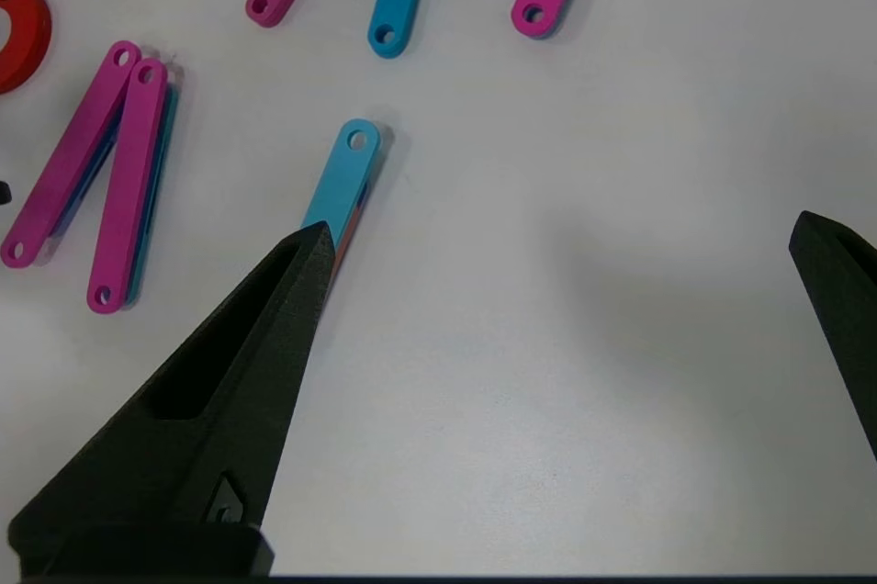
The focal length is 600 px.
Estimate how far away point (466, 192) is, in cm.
26.6
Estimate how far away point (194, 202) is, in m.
0.296
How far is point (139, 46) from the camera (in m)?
0.305
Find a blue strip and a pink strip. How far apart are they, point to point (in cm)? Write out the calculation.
Blue strip: at (339, 195), depth ≈ 26.6 cm
Pink strip: at (97, 107), depth ≈ 30.2 cm
Gap in the image plane ≈ 14.3 cm
Depth gap = 30.2 - 26.6 = 3.6 cm
Distance = sqrt(gap in the image plane^2 + depth gap^2) = sqrt(14.3^2 + 3.6^2) = 14.7 cm
